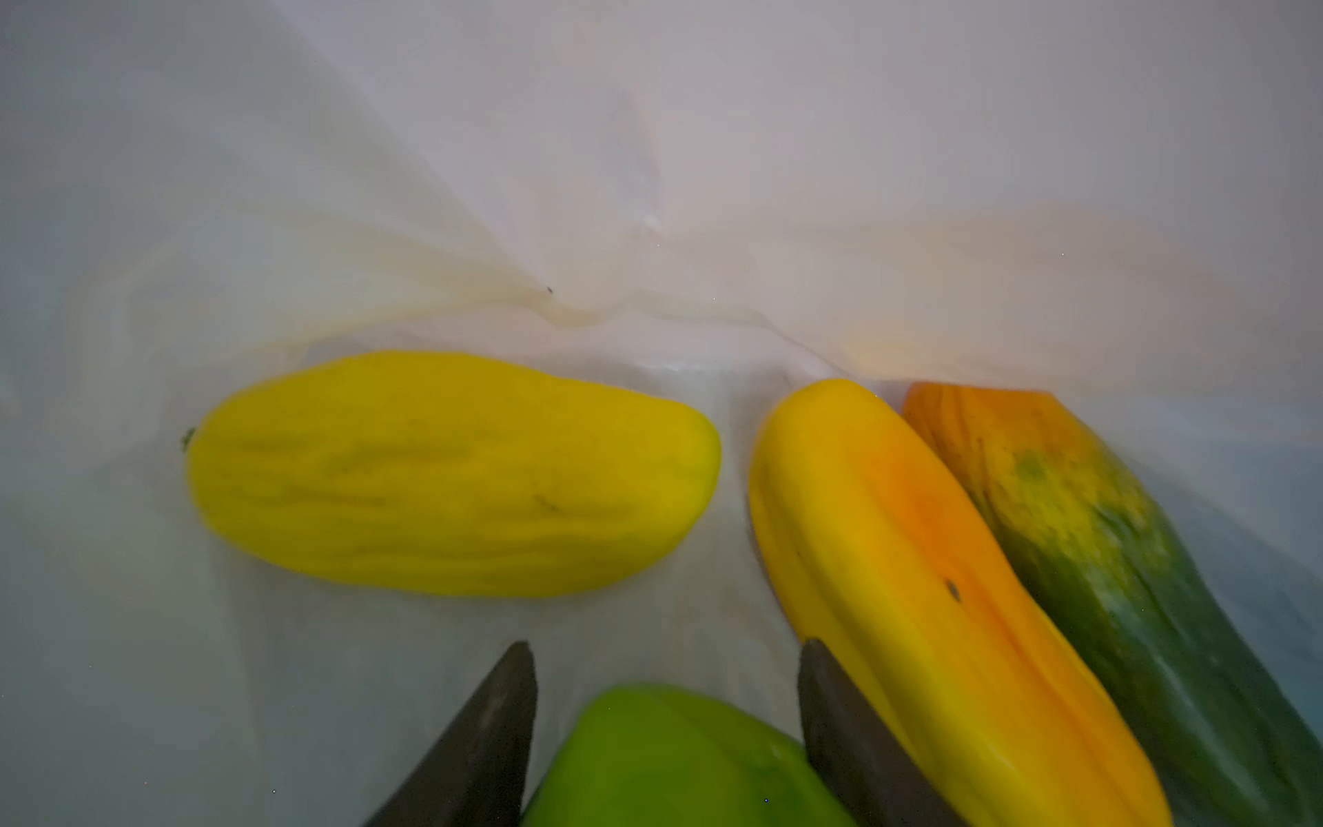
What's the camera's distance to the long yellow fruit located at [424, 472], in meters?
The camera sees the long yellow fruit located at [424, 472] at a depth of 0.101 meters.
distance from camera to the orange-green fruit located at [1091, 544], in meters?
Relative to the camera, the orange-green fruit located at [1091, 544] sits at a depth of 0.120 meters.
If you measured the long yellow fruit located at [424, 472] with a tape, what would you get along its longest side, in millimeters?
The physical length of the long yellow fruit located at [424, 472] comes to roughly 118 millimeters.
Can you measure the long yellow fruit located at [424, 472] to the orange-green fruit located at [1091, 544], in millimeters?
The long yellow fruit located at [424, 472] and the orange-green fruit located at [1091, 544] are 164 millimeters apart.
